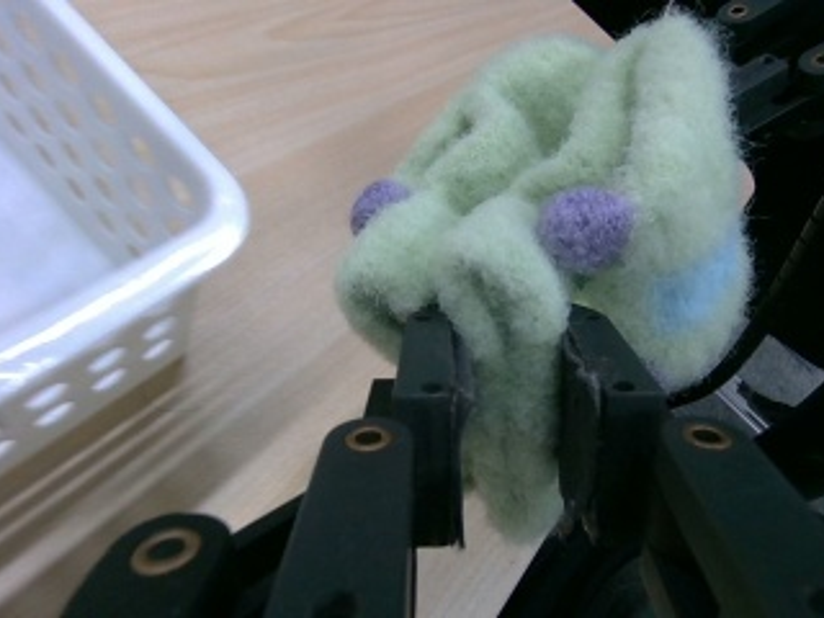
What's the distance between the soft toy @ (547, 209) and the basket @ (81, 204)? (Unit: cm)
16.3 cm
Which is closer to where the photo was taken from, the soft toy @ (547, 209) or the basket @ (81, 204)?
the soft toy
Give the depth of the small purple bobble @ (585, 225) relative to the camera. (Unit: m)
0.087 m
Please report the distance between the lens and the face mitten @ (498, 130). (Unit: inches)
4.2 in
